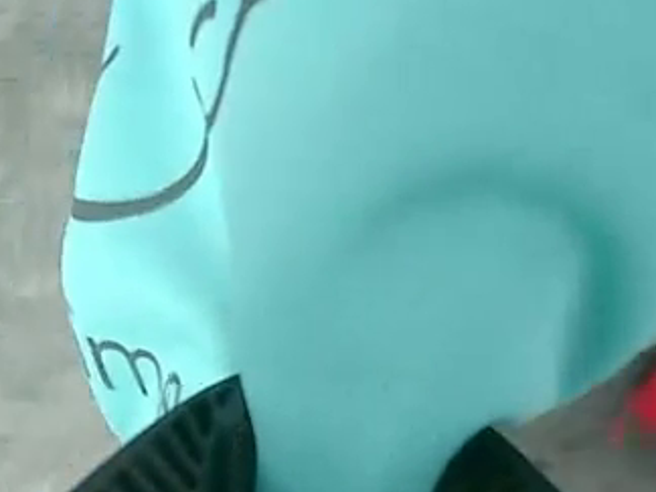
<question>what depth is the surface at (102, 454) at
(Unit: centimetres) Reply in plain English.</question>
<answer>It's 24.5 centimeters away.</answer>
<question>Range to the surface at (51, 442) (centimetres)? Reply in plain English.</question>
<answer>Its depth is about 24.6 centimeters.</answer>
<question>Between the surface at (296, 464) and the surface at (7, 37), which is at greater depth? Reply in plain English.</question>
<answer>I'd go with the surface at (7, 37).</answer>
